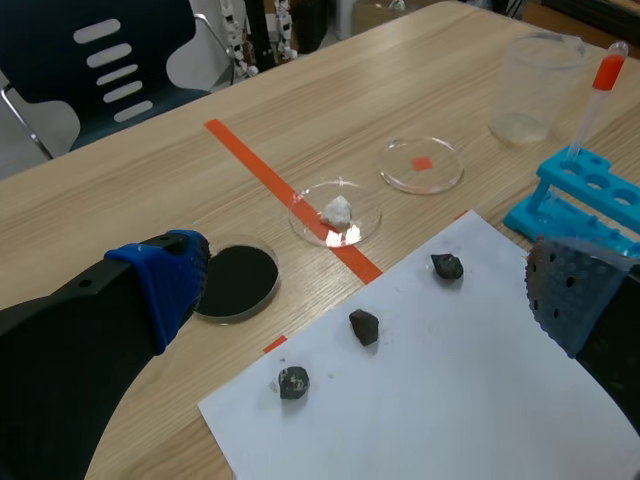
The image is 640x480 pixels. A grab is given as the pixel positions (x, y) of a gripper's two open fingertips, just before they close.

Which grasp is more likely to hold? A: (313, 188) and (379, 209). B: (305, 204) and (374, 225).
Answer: B

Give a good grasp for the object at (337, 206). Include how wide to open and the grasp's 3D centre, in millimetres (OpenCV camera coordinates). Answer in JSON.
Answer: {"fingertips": [[310, 217], [362, 215]], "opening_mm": 51, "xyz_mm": [12, -30, 385]}

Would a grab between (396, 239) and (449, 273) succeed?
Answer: No

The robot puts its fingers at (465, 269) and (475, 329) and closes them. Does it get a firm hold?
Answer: No

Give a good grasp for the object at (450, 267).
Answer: [[444, 252], [447, 292]]

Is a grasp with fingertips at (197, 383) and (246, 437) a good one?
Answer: No

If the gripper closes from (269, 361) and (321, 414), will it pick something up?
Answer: Yes

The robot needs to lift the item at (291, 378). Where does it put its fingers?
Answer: [[264, 398], [323, 376]]

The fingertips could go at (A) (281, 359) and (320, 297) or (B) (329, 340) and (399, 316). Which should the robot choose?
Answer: B

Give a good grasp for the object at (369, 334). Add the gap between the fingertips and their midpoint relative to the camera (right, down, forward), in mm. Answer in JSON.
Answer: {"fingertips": [[340, 338], [388, 319]], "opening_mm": 42, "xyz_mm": [32, 64, 307]}

